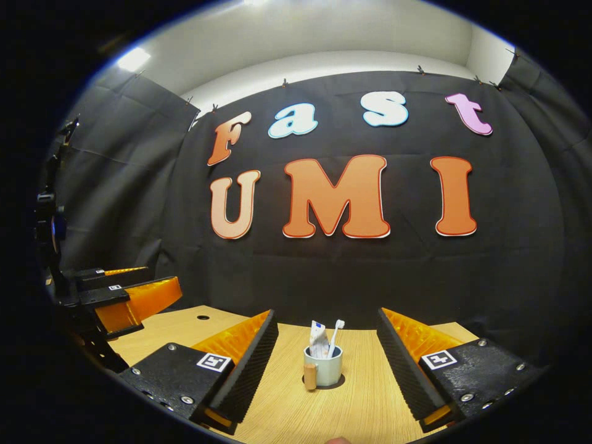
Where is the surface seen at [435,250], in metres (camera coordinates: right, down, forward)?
(0.397, 0.092, 0.461)

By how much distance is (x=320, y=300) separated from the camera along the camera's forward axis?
1.888 feet

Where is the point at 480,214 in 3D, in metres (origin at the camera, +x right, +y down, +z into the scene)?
(0.560, -0.034, 0.412)

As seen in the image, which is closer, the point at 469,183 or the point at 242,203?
the point at 469,183

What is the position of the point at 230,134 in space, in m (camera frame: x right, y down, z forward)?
(-0.355, -0.516, 0.909)

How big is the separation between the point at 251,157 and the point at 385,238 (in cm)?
63.2

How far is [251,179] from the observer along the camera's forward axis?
2.473 ft

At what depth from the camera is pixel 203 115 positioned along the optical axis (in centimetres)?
110.1

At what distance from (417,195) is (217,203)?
776 millimetres

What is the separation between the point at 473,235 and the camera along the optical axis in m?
0.417

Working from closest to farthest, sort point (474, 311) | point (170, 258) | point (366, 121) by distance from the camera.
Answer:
point (474, 311), point (366, 121), point (170, 258)

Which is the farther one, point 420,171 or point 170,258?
point 170,258

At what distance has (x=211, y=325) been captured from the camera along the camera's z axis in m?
0.528

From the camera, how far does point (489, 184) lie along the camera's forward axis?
402mm

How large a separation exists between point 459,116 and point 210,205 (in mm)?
1135

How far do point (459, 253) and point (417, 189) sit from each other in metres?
0.259

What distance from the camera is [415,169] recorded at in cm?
51.4

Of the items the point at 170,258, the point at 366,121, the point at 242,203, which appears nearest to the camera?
the point at 366,121

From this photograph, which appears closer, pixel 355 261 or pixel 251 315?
pixel 355 261

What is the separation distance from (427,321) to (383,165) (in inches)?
22.87

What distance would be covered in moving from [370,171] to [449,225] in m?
0.309

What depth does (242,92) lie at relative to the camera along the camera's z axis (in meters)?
1.074

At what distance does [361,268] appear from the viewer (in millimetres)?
539
